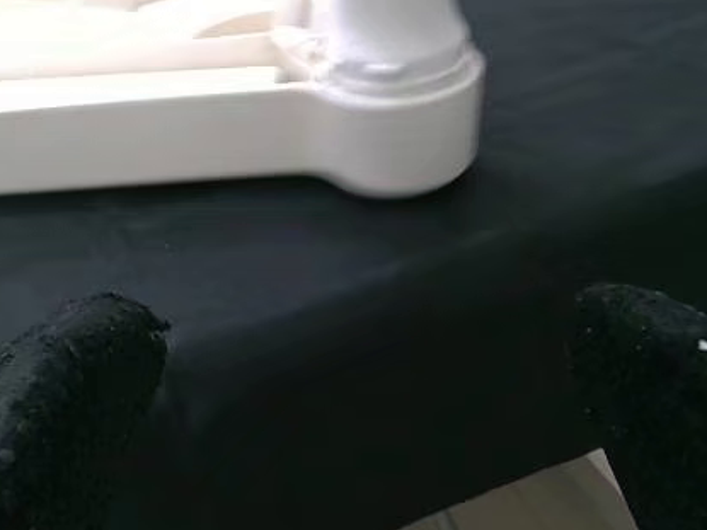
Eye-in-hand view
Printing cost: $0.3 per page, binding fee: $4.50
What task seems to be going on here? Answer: A gripper seems to be moving near an object on a covered surface, perhaps to handle it, though the exact task isn't clear.
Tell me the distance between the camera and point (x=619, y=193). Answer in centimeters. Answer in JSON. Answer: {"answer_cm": 23.8}
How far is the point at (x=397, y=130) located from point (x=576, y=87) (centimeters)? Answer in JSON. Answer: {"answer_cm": 11.3}
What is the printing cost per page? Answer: Printing costs $0.3 per page.
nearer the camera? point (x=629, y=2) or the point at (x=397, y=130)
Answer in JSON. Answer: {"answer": "point at (x=397, y=130)"}
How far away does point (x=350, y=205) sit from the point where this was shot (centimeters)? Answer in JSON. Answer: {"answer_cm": 24.5}
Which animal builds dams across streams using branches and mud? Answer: The beaver
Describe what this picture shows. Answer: A white plastic object with a rounded corner rests on a black, cloth-like surface, with two dark, rough-textured gripper fingers reaching in from the lower left and right.
